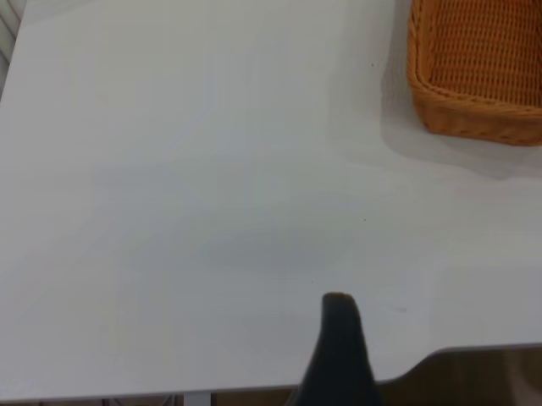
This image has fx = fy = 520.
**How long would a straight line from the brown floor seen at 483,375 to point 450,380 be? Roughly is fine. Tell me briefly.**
~73 mm

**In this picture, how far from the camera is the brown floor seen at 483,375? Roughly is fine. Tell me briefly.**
Somewhere near 1134 mm.

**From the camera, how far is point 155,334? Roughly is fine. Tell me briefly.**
Close to 472 mm.

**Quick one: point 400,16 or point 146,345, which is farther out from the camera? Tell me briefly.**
I think point 400,16.

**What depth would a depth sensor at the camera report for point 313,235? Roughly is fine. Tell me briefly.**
About 515 mm.

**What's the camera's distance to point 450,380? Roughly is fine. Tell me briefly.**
1131 mm or so.

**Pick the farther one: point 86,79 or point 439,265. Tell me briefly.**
Point 86,79.

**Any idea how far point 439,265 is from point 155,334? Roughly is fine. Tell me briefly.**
My estimate is 273 mm.

